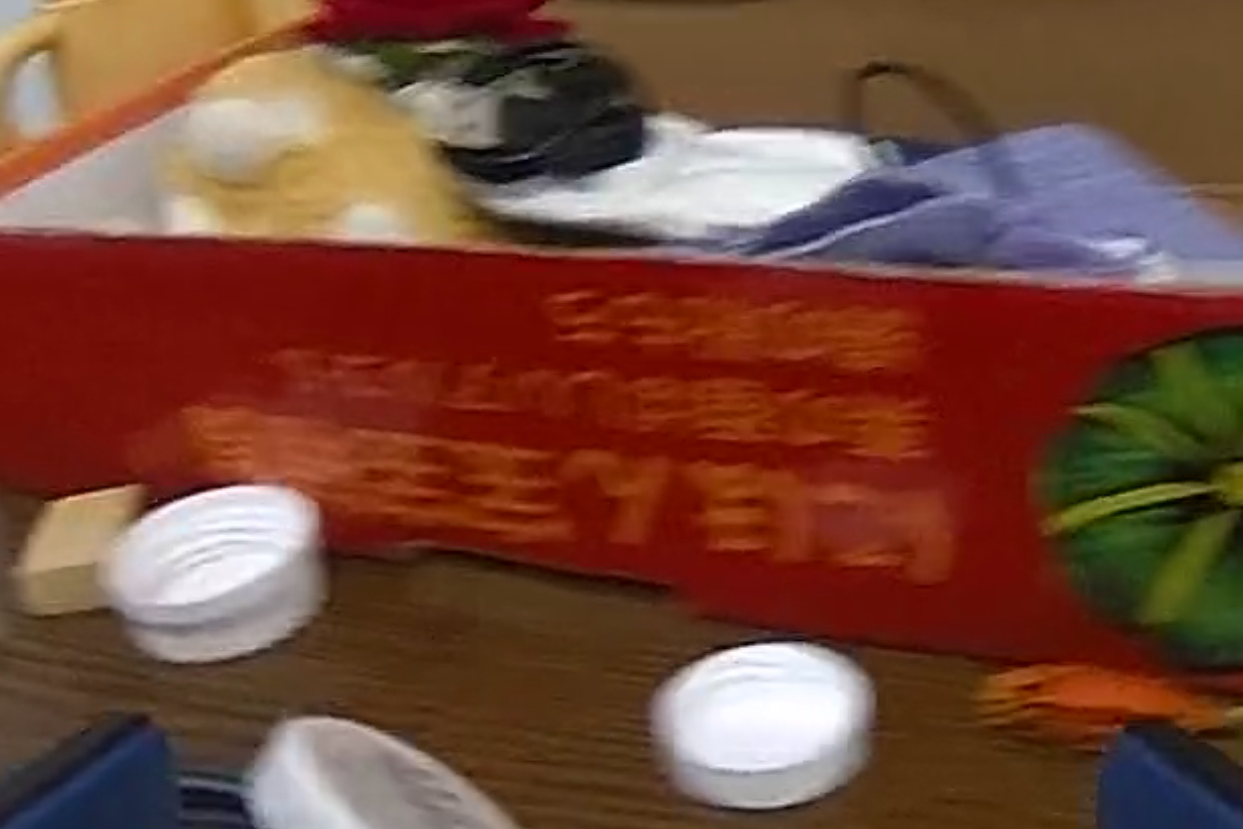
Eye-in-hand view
What's the minimum gripper opening that fits around the round white plastic puck at (759, 729)? Answer in a sentence.
The round white plastic puck at (759, 729) is approximately 1.3 inches in width.
